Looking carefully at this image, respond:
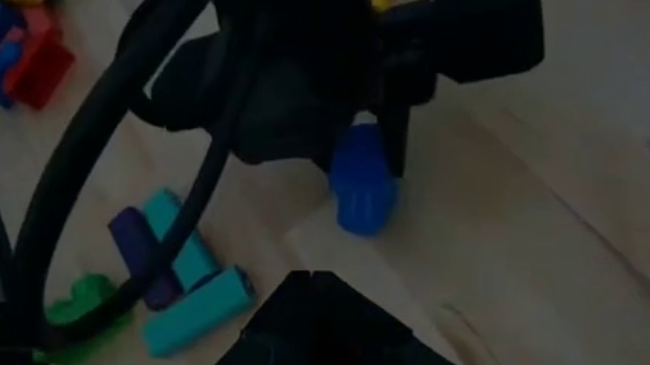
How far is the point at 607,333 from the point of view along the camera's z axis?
246mm

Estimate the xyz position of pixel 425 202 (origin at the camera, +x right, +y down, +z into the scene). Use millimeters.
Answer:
(57, 12, 293)

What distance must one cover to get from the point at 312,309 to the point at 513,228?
216mm

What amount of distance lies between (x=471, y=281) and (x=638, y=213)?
0.084m

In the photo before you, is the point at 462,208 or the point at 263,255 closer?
the point at 462,208

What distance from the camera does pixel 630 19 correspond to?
0.963 feet

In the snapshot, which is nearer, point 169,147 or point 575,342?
point 575,342

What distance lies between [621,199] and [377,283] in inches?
5.08

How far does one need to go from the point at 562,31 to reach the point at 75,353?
368 mm

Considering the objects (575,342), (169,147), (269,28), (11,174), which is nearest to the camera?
(269,28)

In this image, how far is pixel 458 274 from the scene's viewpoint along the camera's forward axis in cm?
27.5

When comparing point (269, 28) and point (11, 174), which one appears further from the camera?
point (11, 174)

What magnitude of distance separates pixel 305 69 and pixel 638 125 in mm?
192

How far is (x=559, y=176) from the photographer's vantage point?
27.7 centimetres

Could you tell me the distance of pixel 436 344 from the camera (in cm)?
26.6

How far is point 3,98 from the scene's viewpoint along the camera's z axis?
0.435 metres

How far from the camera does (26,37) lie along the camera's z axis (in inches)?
17.52

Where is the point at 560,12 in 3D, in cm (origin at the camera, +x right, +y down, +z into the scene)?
(13.4, -9.7, 30.8)

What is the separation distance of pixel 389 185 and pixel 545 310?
0.100m

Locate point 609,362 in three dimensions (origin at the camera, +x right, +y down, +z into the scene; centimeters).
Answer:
(13.0, 8.4, 24.2)

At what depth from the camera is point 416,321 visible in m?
0.273

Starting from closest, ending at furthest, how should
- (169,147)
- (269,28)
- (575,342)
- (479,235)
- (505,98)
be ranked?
(269,28)
(575,342)
(479,235)
(505,98)
(169,147)

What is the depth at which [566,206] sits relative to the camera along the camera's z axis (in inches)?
10.65
